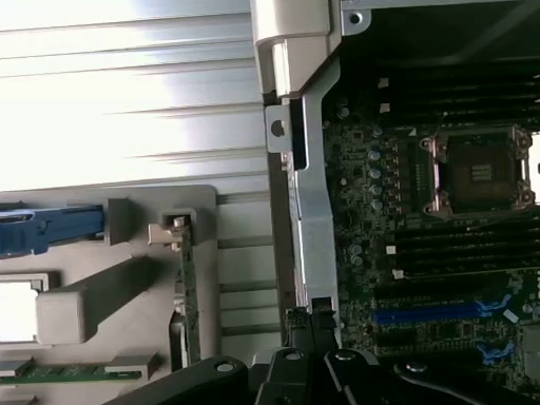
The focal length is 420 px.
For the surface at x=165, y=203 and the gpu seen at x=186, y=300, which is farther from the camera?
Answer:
The surface at x=165, y=203.
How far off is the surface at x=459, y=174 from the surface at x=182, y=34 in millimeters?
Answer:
268 millimeters.
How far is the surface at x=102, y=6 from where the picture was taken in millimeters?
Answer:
369 millimeters.
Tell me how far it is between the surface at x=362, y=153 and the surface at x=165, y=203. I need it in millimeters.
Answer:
176 millimeters.
